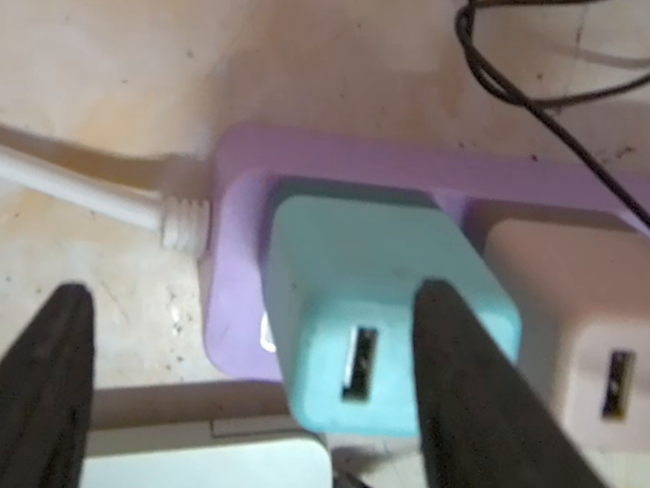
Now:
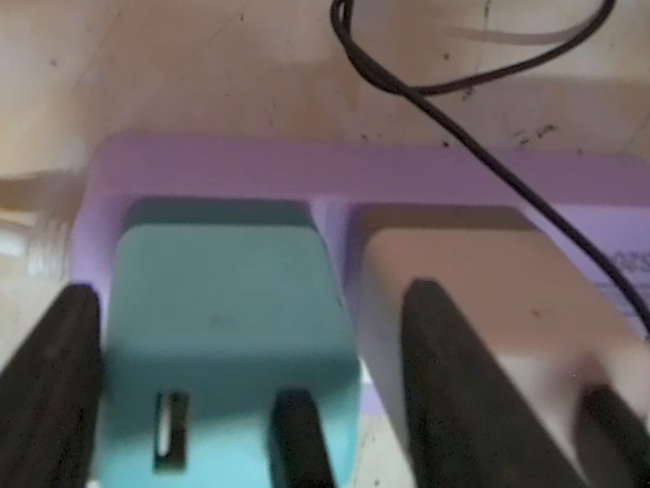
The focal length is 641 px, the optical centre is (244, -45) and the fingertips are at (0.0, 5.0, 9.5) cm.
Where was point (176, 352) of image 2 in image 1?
[371, 295]
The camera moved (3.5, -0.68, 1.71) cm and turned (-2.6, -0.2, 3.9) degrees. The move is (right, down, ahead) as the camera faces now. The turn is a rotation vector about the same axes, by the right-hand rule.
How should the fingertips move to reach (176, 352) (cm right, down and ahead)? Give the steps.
Match in image 1: (371, 295)
Lens distortion: small
With the camera's turn undone = (371, 295) rotated by (2.6, 0.2, -3.9) degrees = (392, 250)
Disparity in x = 392 - 176 = 216 px
Pixels from centre = 392 - 244 = 148 px
Depth = (focal length * move right - pixels from centre * move ahead) / disparity = (641 * 3.5 - 148 * 1.71) / 216 = (2243.5 - 253.08) / 216 = 1990.42 / 216 = 9.2 cm
Right of the camera ~ -1.0 cm
Down from the camera ~ 5.3 cm
From the fingertips = (right, down, depth) - fingertips = (-1.0, 5.3, 9.2) - (0.0, 5.0, 9.5) = (-1.0, 0.3, -0.3) cm
Would closing now pinch that exact spot? yes
